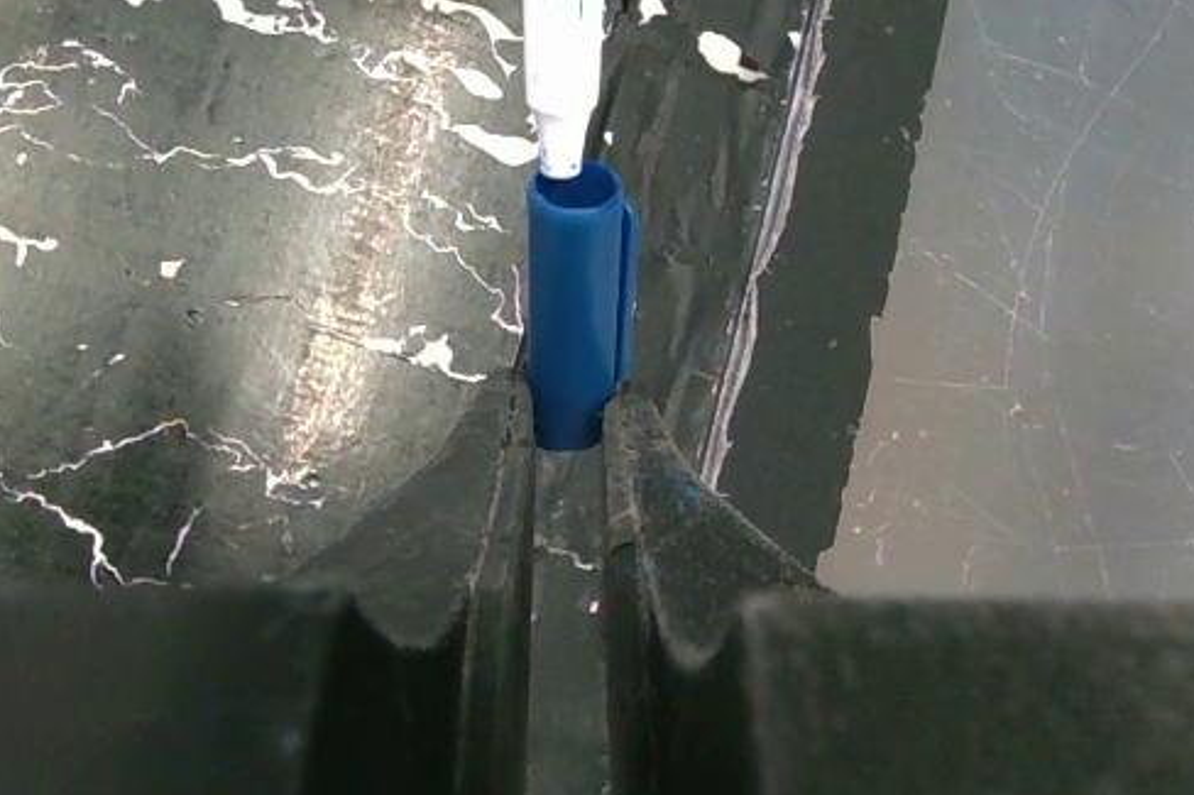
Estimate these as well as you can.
Estimate depth: the blue marker cap at (x=583, y=221).
Options: 11.9 cm | 22.4 cm
11.9 cm
Let me know whether the blue marker cap at (x=583, y=221) exceeds 2.8 cm in width.
Options: Yes | No
No
